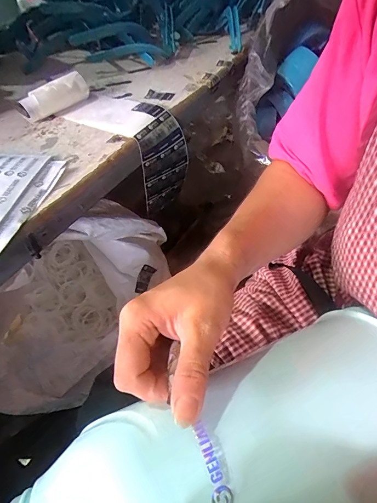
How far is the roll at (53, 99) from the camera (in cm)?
57.8
